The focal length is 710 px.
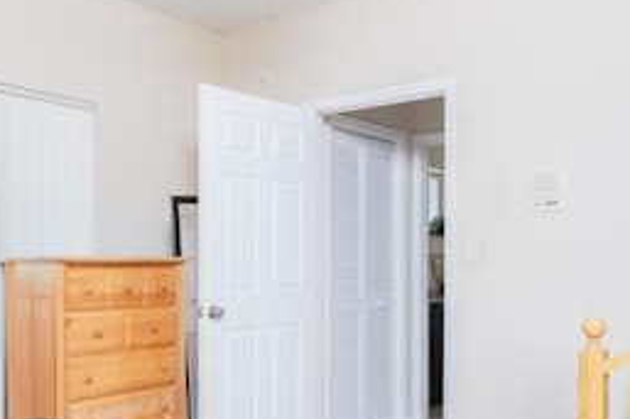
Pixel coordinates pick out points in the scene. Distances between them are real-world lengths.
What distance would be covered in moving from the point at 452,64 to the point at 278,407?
6.56ft

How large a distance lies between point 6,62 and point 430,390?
3817 mm

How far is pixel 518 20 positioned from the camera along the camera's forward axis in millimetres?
3455

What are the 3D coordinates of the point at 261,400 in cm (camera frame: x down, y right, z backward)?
(102, -28, -368)

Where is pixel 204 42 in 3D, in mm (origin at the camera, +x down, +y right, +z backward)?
(-1002, -676, -4627)

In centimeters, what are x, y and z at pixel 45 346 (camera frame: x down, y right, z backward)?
(63, -121, -319)

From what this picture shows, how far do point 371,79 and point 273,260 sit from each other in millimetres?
1109

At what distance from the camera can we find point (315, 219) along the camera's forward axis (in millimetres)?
4141

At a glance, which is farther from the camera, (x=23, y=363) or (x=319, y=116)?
(x=319, y=116)

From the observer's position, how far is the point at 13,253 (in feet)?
11.6

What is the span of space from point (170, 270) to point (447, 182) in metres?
1.50

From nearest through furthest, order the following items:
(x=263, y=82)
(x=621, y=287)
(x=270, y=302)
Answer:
(x=621, y=287), (x=270, y=302), (x=263, y=82)

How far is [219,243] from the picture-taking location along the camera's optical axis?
354 centimetres

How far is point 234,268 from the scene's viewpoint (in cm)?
361

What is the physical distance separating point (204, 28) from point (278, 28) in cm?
51

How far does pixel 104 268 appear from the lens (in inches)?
133

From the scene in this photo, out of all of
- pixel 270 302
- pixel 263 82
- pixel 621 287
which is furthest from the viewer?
pixel 263 82

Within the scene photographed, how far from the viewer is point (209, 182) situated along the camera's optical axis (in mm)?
3548

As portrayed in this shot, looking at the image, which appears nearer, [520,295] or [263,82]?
[520,295]

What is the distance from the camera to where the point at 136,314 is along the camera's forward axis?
138 inches

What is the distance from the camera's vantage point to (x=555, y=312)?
3189 millimetres

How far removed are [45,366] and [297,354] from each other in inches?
53.4
